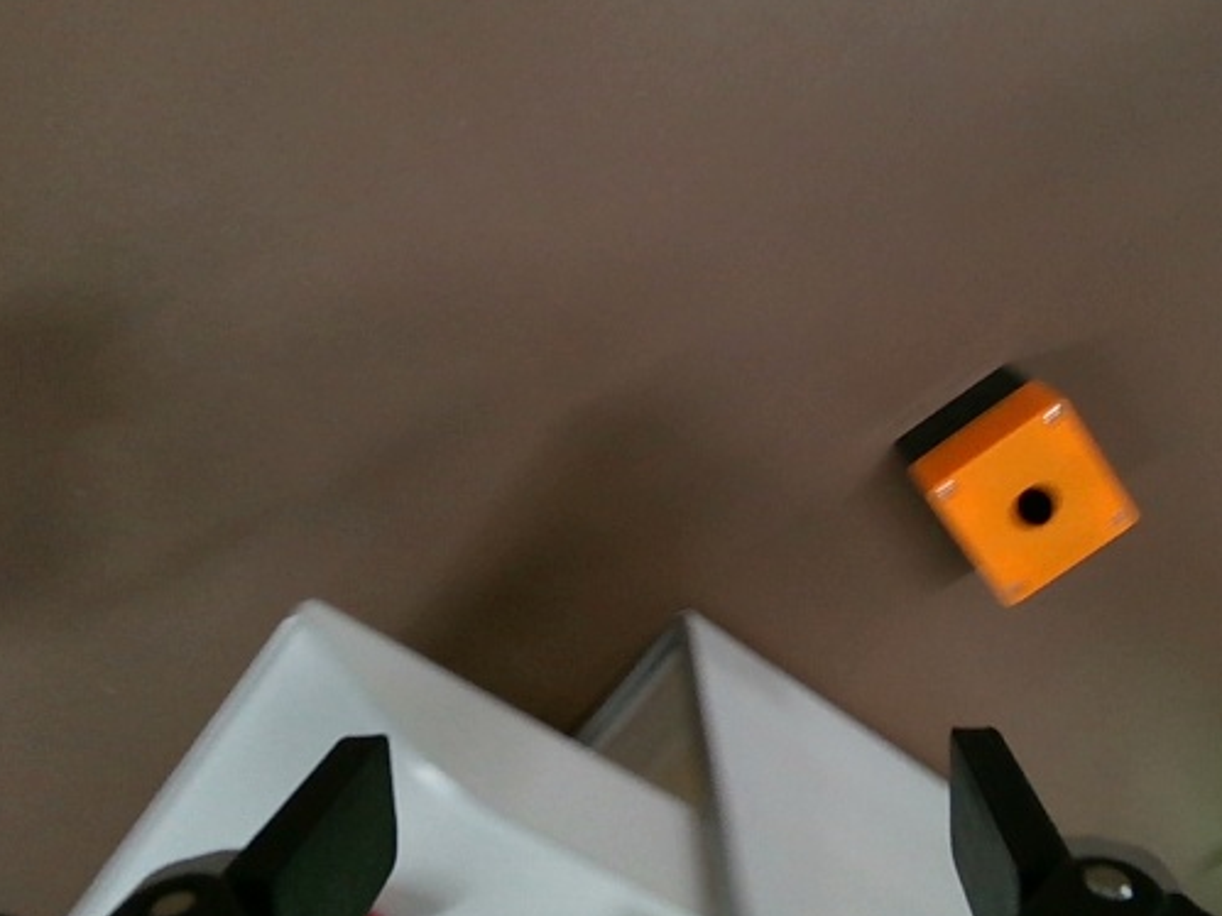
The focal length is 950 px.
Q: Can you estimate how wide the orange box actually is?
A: It measures about 7.8 centimetres.
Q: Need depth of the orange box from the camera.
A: Close to 43.3 centimetres.
